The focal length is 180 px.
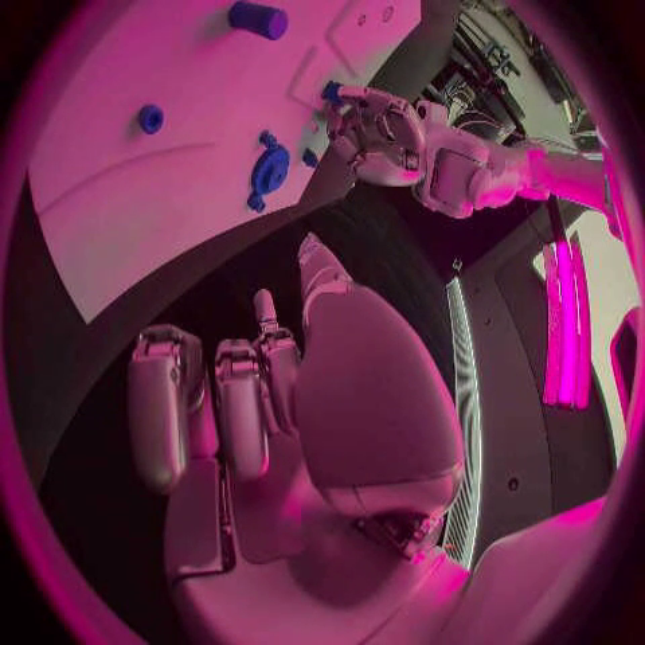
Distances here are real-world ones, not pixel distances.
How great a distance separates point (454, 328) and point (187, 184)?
2385 millimetres

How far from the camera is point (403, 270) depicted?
1617 mm

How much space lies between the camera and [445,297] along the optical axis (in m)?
2.029

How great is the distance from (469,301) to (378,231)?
4.730 ft

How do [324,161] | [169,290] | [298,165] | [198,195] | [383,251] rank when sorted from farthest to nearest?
1. [383,251]
2. [324,161]
3. [298,165]
4. [169,290]
5. [198,195]

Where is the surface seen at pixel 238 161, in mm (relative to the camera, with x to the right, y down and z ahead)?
(-86, -140, 156)

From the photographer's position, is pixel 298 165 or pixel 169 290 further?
pixel 298 165

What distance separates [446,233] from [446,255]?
0.253 meters

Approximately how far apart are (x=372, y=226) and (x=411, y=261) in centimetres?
58.0

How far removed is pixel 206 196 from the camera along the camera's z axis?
15.3cm

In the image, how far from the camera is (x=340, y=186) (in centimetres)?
55.7

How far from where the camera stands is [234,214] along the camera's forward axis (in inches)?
8.58

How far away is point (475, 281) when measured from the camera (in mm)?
1865

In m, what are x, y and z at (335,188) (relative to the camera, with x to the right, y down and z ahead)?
(0.057, -0.353, 0.534)

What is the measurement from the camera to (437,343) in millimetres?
1518

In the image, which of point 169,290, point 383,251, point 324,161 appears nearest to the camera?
point 169,290

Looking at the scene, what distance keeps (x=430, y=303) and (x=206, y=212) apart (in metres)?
2.035

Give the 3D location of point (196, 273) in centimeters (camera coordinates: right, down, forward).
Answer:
(-18.8, -6.1, 24.0)

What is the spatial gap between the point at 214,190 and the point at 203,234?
0.174 feet

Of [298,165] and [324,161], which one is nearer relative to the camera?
[298,165]

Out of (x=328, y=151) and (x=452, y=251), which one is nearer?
(x=328, y=151)

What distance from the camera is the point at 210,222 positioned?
7.34 inches

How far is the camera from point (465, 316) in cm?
173.3
